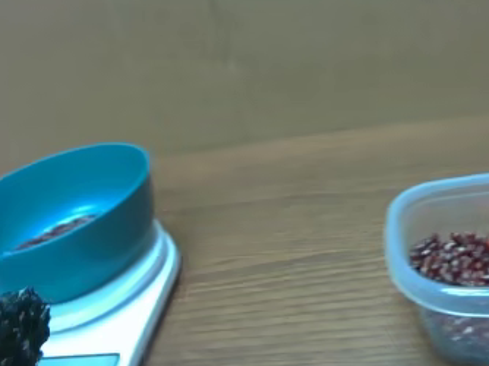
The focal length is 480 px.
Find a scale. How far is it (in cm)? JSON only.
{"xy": [103, 325], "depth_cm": 34.6}
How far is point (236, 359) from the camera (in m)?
0.326
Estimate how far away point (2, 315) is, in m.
0.082
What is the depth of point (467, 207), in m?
0.334
